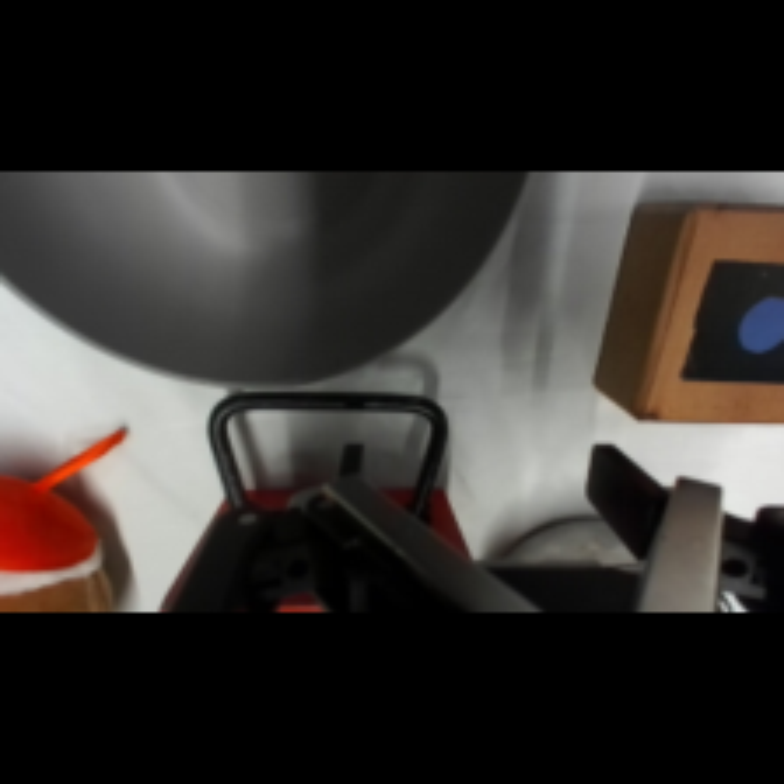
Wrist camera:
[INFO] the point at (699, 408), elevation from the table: 39 millimetres.
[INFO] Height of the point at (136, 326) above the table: 52 millimetres.
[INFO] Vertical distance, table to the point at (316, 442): 0 millimetres.
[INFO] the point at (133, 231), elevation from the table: 19 millimetres.
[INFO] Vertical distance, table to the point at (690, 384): 39 millimetres.
